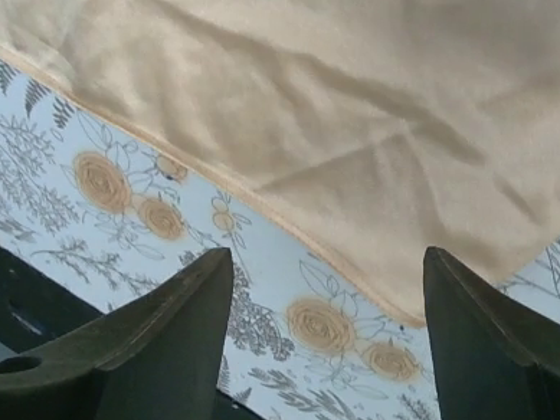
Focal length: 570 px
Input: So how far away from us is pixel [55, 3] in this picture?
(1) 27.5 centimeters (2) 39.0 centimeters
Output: (1)
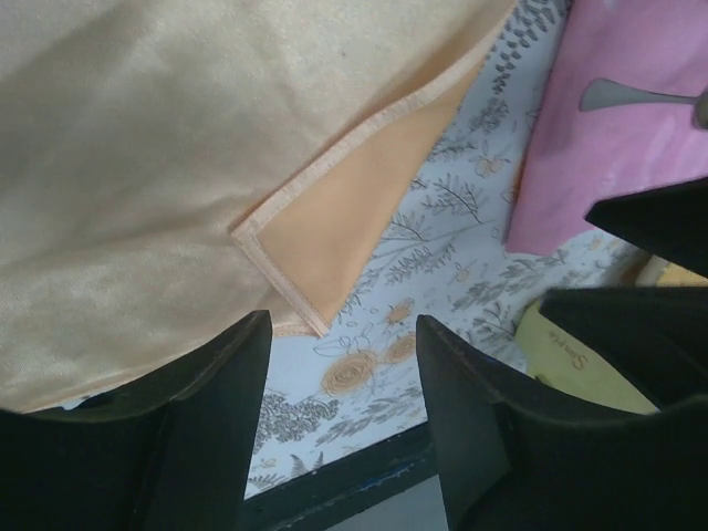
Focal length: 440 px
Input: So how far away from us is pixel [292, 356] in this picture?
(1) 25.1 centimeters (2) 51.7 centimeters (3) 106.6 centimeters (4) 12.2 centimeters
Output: (1)
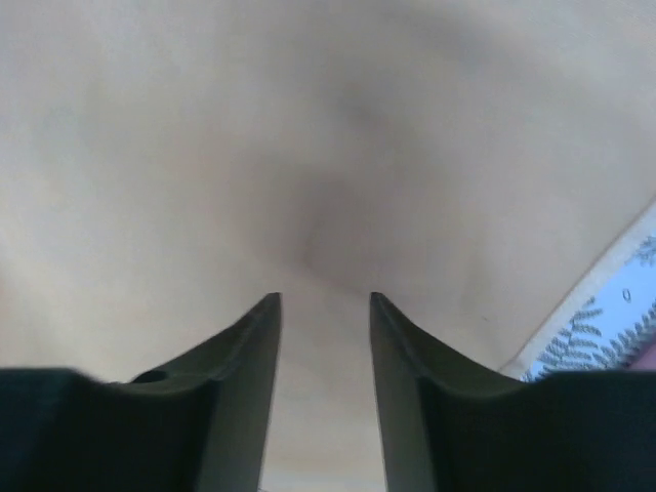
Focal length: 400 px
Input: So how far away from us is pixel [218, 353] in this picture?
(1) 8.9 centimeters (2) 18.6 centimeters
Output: (1)
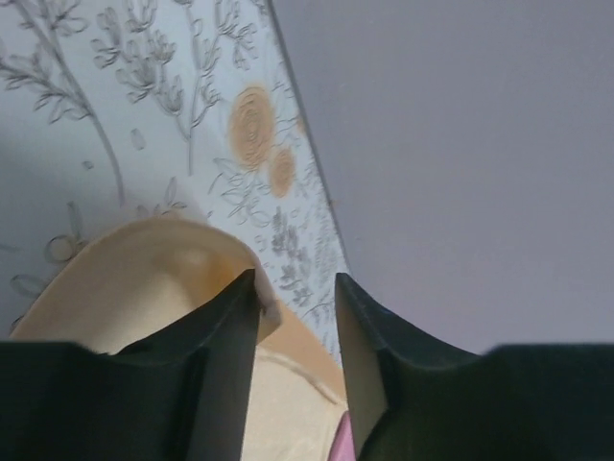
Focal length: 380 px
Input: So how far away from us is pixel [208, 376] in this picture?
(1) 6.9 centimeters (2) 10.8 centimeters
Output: (1)
